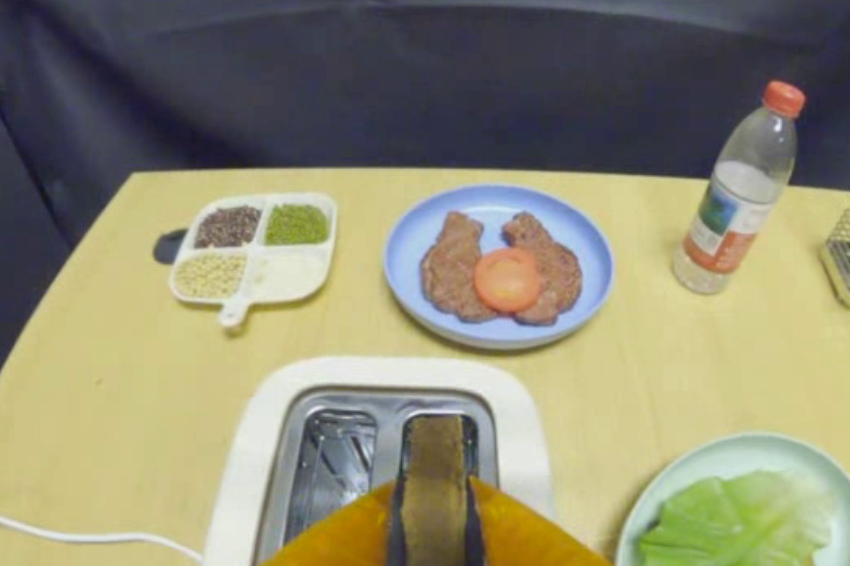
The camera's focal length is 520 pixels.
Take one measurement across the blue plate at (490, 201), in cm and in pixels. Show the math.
Physical size ≈ 20.7 cm
Opposite edges: (385, 267), (613, 267)
Apparent size = 613 - 385 = 228 px
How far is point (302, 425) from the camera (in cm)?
19.1
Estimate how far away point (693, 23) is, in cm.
57.6
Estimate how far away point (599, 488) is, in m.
0.314
